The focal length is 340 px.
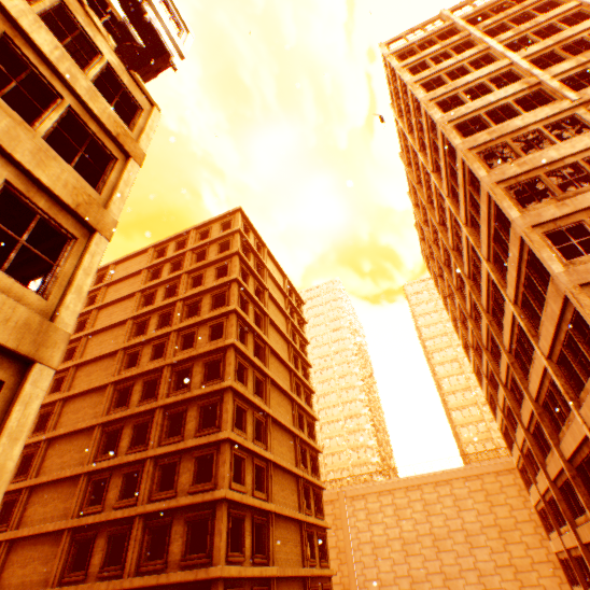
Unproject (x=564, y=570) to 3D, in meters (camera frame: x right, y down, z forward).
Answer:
(19.20, 19.62, 23.46)

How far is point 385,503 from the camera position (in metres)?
47.5

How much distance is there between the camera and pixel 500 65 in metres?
19.9

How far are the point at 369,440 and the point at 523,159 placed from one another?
5769cm

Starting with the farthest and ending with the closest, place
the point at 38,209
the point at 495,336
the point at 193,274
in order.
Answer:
1. the point at 193,274
2. the point at 495,336
3. the point at 38,209

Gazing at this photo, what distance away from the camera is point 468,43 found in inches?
952

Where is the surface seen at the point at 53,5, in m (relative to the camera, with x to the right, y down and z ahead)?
(-5.61, -6.69, 8.36)

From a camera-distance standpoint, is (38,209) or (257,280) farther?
(257,280)

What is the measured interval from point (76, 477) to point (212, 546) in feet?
37.7

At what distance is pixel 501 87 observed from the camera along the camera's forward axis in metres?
20.7

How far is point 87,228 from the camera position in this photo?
695cm

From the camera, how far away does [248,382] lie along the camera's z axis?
23286 millimetres

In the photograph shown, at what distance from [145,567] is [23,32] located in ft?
67.4

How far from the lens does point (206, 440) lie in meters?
18.8

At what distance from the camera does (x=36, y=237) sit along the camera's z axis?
24.1 feet

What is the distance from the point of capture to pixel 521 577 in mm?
37767

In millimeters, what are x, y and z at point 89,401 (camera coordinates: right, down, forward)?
(-15124, 7883, 25374)

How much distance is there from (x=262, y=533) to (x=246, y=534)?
197 centimetres

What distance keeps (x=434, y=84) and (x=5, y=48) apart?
2354cm

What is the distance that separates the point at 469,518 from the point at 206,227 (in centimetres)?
4774

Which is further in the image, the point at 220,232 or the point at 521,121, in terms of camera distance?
the point at 220,232

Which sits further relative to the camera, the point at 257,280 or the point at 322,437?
the point at 322,437

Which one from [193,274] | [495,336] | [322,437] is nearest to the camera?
[495,336]
